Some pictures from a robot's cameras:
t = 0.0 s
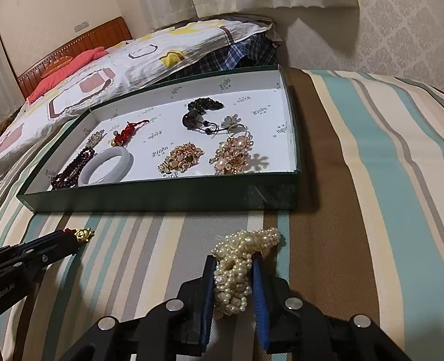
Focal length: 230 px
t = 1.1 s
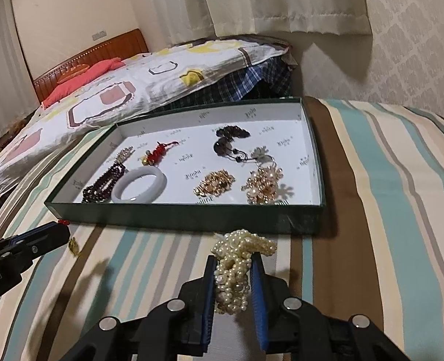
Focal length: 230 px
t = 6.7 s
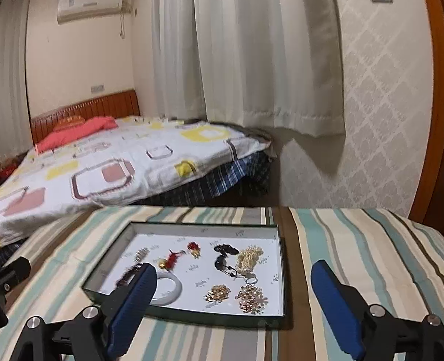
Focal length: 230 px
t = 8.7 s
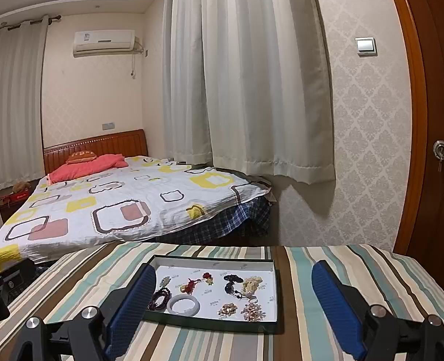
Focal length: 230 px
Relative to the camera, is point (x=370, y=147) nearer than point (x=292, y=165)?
Yes.
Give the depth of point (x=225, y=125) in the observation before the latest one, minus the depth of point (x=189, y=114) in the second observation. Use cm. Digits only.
94.3
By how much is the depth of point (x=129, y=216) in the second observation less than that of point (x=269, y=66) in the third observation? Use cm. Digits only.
70.1
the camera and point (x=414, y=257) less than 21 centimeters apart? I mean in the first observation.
Yes.
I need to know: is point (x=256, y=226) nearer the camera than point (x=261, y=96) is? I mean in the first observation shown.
Yes.
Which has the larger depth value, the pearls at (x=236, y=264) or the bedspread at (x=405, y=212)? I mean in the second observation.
bedspread
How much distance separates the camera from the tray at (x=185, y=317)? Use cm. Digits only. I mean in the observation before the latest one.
26.6
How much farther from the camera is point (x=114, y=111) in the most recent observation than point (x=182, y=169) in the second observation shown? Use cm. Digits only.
236.4
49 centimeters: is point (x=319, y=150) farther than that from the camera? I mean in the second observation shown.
No.
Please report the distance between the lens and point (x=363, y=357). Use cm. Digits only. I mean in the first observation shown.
3.8
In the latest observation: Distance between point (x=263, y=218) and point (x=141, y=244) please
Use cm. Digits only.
75.3
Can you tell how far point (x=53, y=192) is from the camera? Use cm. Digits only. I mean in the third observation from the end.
25.4
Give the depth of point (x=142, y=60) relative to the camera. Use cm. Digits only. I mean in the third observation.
223.5
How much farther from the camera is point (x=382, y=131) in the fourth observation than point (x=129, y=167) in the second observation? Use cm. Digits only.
39.3
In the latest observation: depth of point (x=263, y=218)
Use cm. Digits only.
127.5
